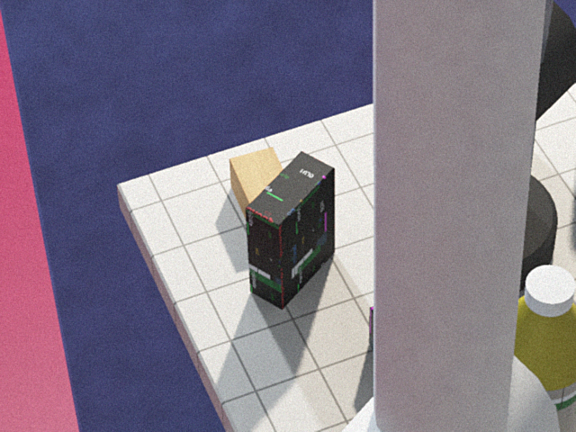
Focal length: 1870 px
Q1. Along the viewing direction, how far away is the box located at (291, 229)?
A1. 1.30 m

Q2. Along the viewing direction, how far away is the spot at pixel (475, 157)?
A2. 0.89 m

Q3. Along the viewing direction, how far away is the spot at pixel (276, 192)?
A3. 1.30 m

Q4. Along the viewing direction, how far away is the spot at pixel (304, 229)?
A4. 1.32 m

